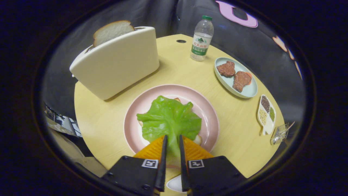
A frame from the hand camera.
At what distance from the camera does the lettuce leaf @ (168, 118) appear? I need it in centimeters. 14.2 cm.
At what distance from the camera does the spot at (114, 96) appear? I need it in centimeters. 21.8 cm.
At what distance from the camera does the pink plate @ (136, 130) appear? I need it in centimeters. 16.9 cm.
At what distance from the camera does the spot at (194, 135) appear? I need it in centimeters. 15.3 cm.
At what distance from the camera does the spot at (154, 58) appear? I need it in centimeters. 20.6 cm.
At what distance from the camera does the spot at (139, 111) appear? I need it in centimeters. 18.8 cm.
